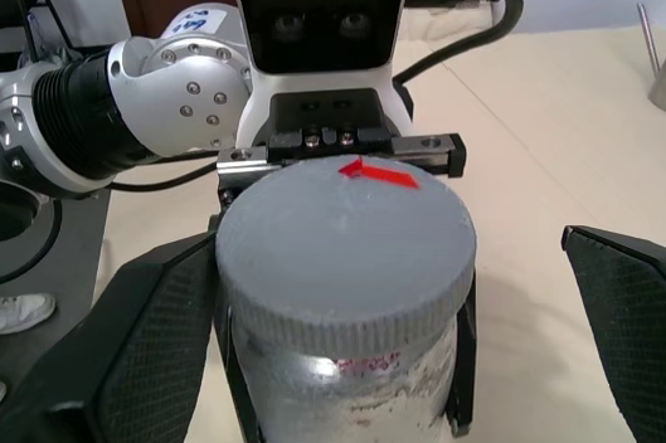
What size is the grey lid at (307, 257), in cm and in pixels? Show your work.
Actual span ≈ 4.5 cm
Edge pixels: (217, 257), (474, 257)
Span in the image = 474 - 217 = 257 px
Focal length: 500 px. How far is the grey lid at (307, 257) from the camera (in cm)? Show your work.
Distance = focal length * actual span / span in the image = 500 * 4.5 / 257 = 8.8 cm
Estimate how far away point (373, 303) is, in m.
0.077
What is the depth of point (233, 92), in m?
0.223
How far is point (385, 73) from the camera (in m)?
0.161
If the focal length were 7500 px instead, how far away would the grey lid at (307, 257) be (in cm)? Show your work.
Distance = focal length * actual span / span in the image = 7500 * 4.5 / 257 = 131.3 cm
